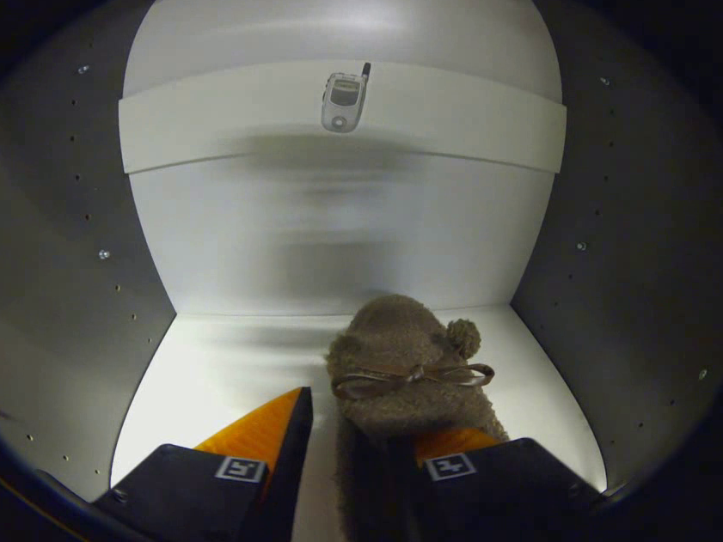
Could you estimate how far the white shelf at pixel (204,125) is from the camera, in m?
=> 0.139 m from the camera.
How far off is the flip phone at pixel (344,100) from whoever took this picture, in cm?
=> Its depth is about 14.4 cm.
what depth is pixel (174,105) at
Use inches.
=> Looks like 4.9 in.
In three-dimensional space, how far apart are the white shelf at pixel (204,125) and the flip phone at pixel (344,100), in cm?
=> 9.3 cm
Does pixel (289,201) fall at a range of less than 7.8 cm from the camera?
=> no
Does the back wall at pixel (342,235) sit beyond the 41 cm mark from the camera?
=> no
